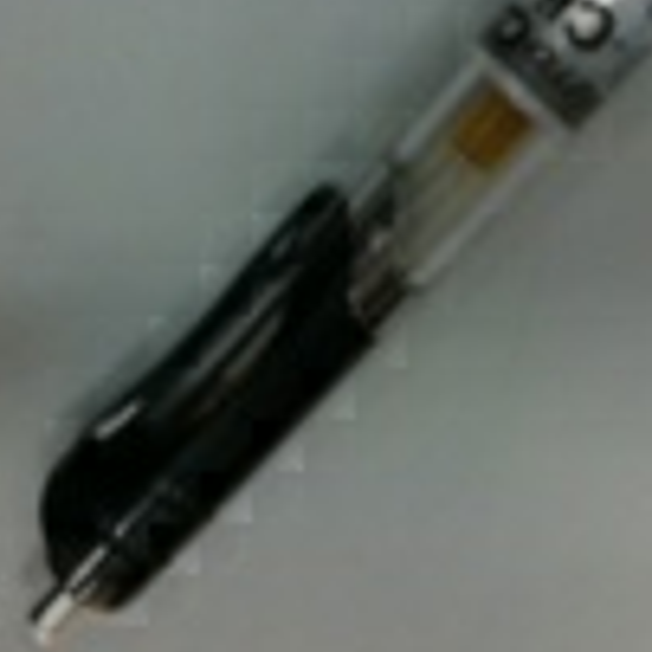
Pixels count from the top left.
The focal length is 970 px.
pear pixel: pear not found
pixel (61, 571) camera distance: 10.2 centimetres
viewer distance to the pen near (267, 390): 9.8 centimetres
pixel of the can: not visible
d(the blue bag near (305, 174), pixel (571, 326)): no blue bag in view
